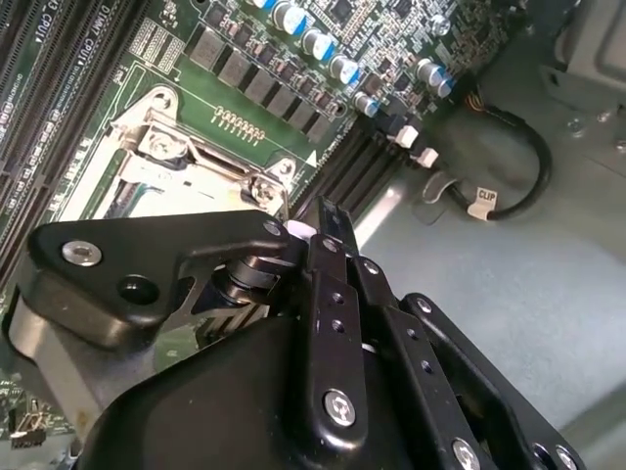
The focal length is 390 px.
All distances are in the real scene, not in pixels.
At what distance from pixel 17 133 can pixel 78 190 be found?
0.024 meters

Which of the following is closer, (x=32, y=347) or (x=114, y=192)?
(x=32, y=347)

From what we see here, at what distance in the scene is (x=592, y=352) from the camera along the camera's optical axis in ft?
0.438

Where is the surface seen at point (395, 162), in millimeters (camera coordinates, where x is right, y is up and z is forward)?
(40, 35, 185)

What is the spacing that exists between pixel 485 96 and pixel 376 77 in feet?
0.189

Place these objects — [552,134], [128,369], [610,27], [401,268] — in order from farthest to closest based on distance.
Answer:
1. [401,268]
2. [552,134]
3. [610,27]
4. [128,369]

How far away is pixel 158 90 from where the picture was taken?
122mm

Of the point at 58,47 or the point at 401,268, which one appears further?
the point at 401,268

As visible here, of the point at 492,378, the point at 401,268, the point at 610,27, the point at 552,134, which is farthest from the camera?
the point at 401,268

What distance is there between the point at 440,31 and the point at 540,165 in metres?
0.067

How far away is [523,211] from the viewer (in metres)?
0.154

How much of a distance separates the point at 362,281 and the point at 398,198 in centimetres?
10.3

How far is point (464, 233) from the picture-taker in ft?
0.578

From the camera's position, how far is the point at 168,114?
0.127 m

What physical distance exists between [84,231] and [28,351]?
23mm

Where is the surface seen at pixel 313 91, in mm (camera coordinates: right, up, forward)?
(0, 55, 148)

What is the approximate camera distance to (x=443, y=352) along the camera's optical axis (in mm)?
103

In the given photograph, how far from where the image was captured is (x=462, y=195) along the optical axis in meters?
0.179

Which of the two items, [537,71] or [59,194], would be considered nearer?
[59,194]

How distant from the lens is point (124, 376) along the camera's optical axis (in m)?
0.064

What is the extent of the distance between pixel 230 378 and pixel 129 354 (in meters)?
0.018

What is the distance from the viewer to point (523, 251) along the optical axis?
0.516 feet

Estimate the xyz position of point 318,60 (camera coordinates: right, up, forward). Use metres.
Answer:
(0.002, 0.064, 0.141)
